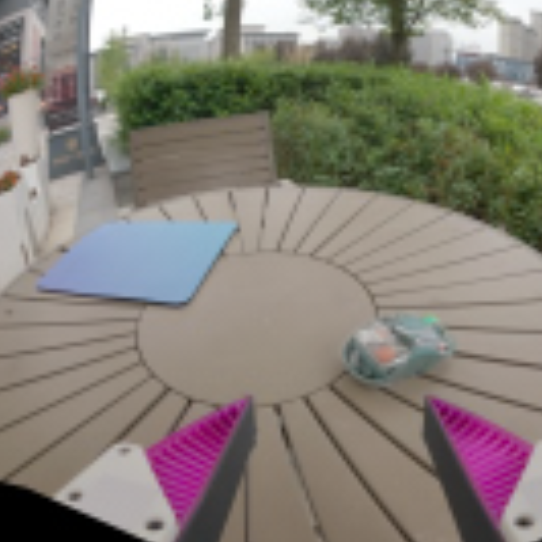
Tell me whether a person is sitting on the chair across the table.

No, the chair across the table is empty.

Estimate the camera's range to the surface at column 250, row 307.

14.3 inches

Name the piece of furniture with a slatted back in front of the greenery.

A chair

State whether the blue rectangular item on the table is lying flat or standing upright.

It is lying flat on the table.

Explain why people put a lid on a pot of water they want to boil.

A lid traps heat, so the water boils faster.

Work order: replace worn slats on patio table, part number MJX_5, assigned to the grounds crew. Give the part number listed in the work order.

MJX_5

